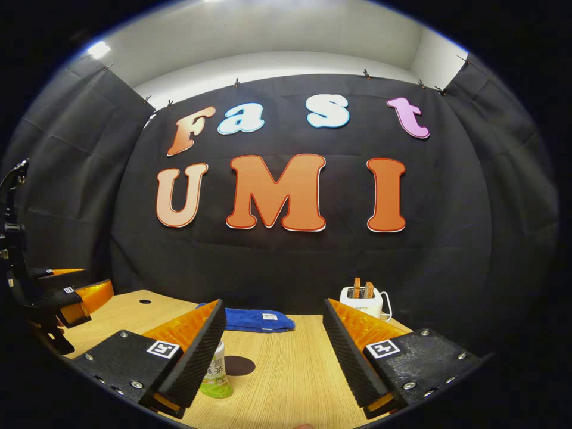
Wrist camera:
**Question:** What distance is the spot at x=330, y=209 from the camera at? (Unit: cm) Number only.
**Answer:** 61.8

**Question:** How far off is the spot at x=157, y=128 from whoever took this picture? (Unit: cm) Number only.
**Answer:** 88.9

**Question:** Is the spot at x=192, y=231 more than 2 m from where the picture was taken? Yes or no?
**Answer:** no

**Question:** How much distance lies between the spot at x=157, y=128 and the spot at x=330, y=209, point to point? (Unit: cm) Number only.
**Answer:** 115.5

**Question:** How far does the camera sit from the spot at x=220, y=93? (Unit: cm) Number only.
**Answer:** 83.7

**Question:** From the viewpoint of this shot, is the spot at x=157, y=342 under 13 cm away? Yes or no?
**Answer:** yes

